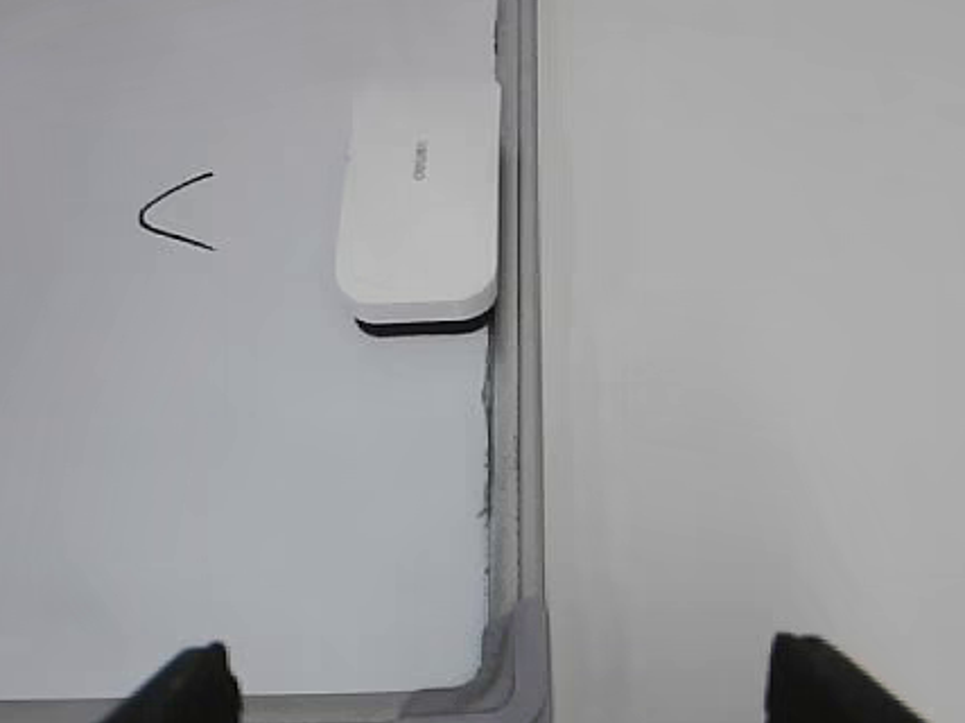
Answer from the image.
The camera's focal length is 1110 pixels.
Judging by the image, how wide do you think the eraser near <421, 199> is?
roughly 6.0 cm
